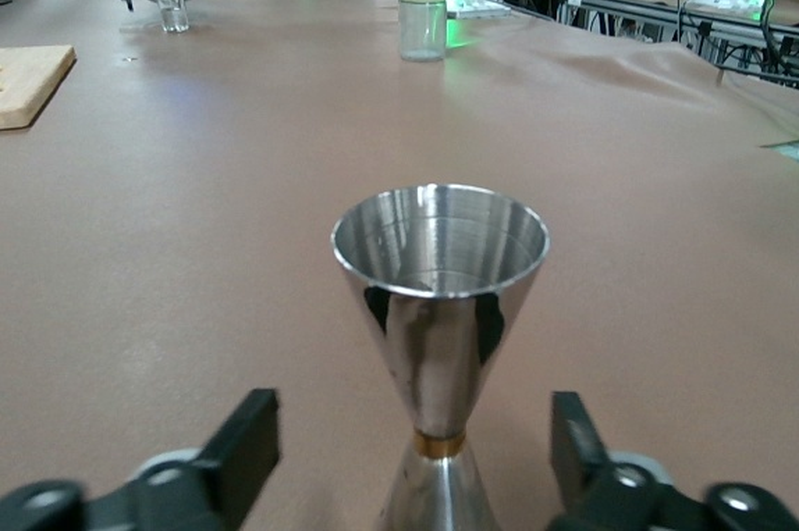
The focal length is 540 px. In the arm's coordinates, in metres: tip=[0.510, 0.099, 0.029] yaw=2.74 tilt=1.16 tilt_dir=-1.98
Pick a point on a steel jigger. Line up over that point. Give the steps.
Steel jigger: at (440, 280)
Where the gripper would land: (416, 418)
Error right in the picture ≈ 0.007 m
Error up in the picture ≈ 0.027 m
Picture right, in the arm's axes = (cos(yaw), sin(yaw)) = (cos(2.74), sin(2.74)) = (-0.920, 0.391)
Picture up, in the arm's axes = (-sin(yaw), cos(yaw)) = (-0.391, -0.920)
Move = error right × picture right + error up × picture up = 0.007 × (-0.920, 0.391) + 0.027 × (-0.391, -0.920) = (-0.017, -0.022) m
New position = tip + move = (0.510, 0.099) + (-0.017, -0.022) = (0.493, 0.077) m
Distance to move = √((-0.017)² + (-0.022)²) = 0.028 m
Lined up to begin with (within 0.02 m)? 0.028 ≥ 0.02, so no
